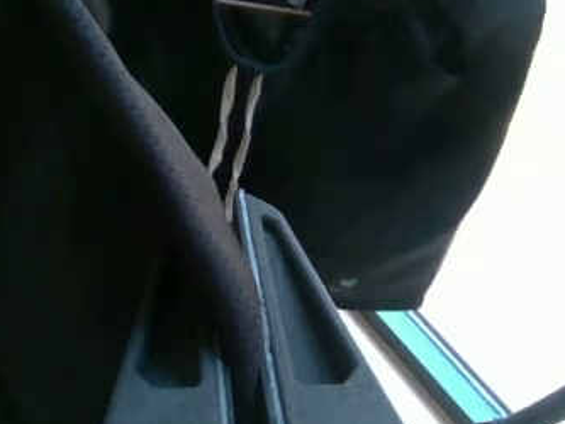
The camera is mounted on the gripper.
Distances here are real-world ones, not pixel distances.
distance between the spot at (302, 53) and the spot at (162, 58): 12.1 centimeters
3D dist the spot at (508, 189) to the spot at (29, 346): 131.4 centimeters
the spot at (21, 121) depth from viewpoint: 14.4 centimeters
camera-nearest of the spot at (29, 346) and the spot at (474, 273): The spot at (29, 346)
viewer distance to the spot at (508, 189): 134.1 centimeters
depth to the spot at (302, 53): 47.7 centimeters
